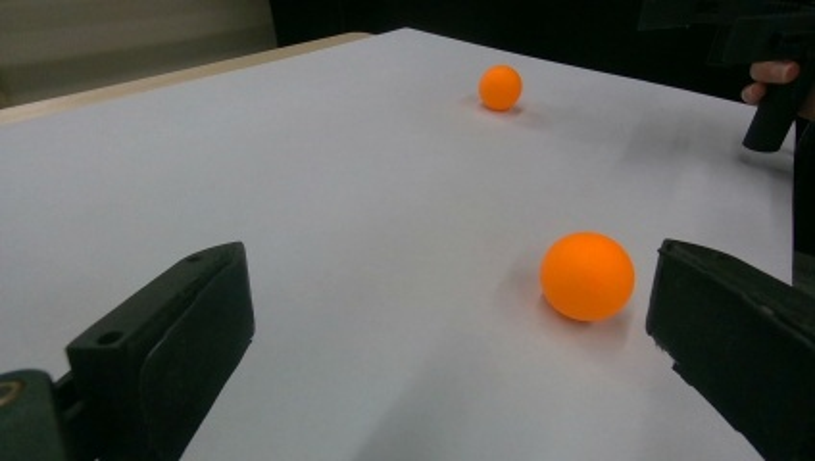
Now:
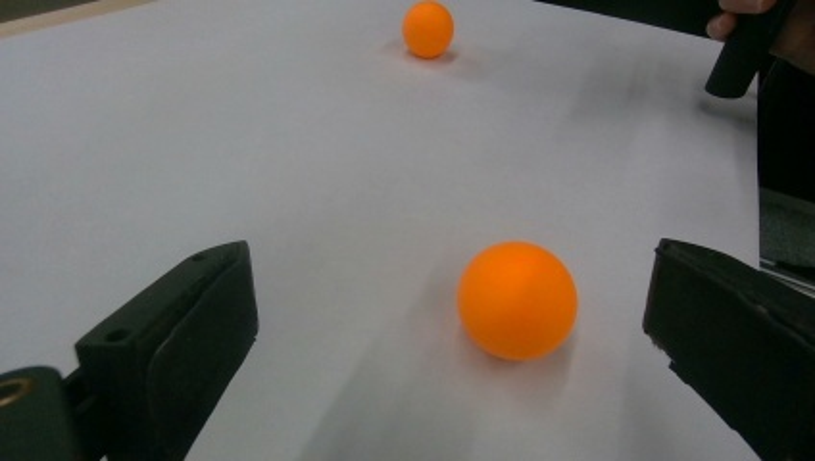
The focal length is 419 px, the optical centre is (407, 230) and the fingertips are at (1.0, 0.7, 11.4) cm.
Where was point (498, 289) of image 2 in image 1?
[574, 265]
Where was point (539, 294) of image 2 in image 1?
[606, 269]
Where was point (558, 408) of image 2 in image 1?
[619, 361]
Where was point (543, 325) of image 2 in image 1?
[609, 293]
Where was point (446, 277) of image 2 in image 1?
[525, 265]
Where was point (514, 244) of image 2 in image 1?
[586, 234]
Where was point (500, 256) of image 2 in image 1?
[575, 241]
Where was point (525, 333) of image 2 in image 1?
[595, 295]
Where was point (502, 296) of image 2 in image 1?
[578, 267]
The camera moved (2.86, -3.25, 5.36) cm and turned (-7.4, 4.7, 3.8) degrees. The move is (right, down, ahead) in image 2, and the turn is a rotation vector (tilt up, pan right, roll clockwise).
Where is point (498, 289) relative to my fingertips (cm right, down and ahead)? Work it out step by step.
Match in image 1: (574, 265)
Lens distortion: small
With the camera's turn undone = (574, 265) rotated by (7.4, -4.7, -3.8) degrees = (535, 201)
Disparity in y = 201 - 289 = -88 px
Pixels from centre = 201 - 230 = -29 px
Depth = (focal length · move down - pixels from centre · move ahead) / disparity = (419 · (-3.25) - (-29) · 5.36) / (-88) = (-1361.75 - (-155.44)) / (-88) = -1206.31 / (-88) = 13.7 cm
Right of the camera = (x - centre x) · depth / focal length = (498 - 407) · 13.7 / 419 = 3.0 cm
Down from the camera = (y - centre y) · depth / focal length = (289 - 230) · 13.7 / 419 = 1.9 cm
From the fingertips = (right, down, depth) - fingertips = (3.0, 1.9, 13.7) - (1.0, 0.7, 11.4) = (2.0, 1.2, 2.3) cm
Between the fingers? no
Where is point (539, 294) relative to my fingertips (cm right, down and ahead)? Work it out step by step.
Match in image 1: (606, 269)
Lens distortion: small
With the camera's turn undone = (606, 269) rotated by (7.4, -4.7, -3.8) degrees = (565, 203)
Disparity in y = 203 - 294 = -91 px
Pixels from centre = 203 - 230 = -27 px
Depth = (focal length · move down - pixels from centre · move ahead) / disparity = (419 · (-3.25) - (-27) · 5.36) / (-91) = (-1361.75 - (-144.72)) / (-91) = -1217.03 / (-91) = 13.4 cm
Right of the camera = (x - centre x) · depth / focal length = (539 - 407) · 13.4 / 419 = 4.2 cm
Down from the camera = (y - centre y) · depth / focal length = (294 - 230) · 13.4 / 419 = 2.0 cm
From the fingertips = (right, down, depth) - fingertips = (4.2, 2.0, 13.4) - (1.0, 0.7, 11.4) = (3.2, 1.3, 2.0) cm
Between the fingers? no
